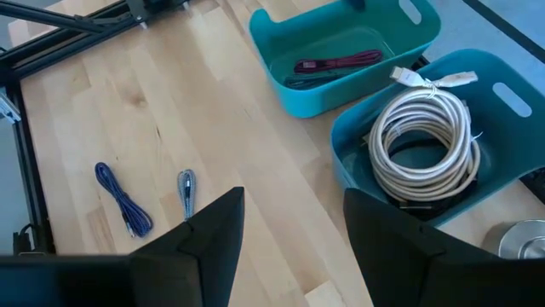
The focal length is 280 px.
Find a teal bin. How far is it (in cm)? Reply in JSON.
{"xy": [332, 32], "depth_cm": 55.5}
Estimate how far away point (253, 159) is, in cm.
48.6
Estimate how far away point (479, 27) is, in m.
1.624
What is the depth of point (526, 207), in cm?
41.6
